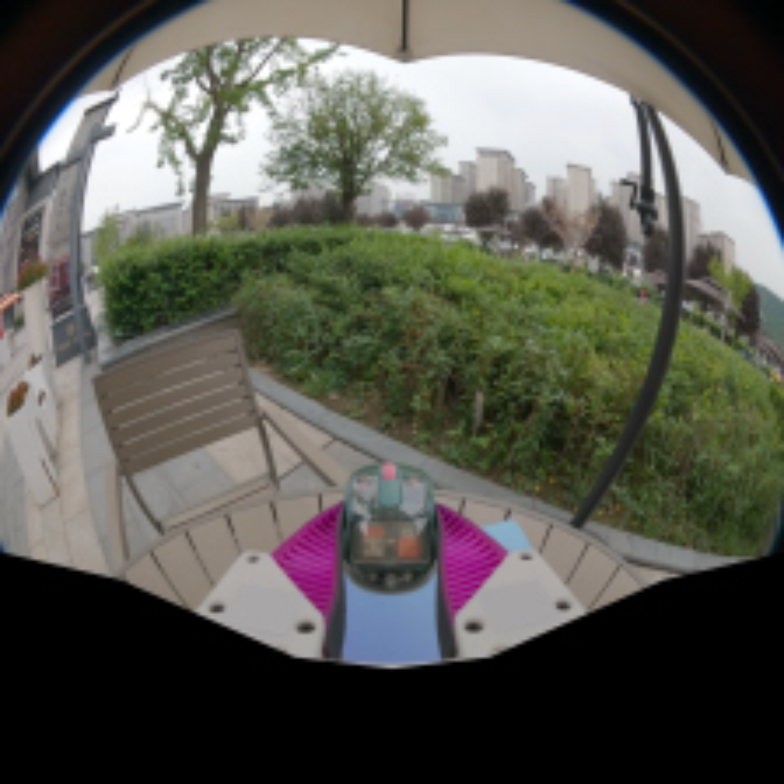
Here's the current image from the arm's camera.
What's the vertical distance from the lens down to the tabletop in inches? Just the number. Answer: 13.5
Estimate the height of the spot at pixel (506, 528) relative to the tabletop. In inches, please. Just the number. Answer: 0.0
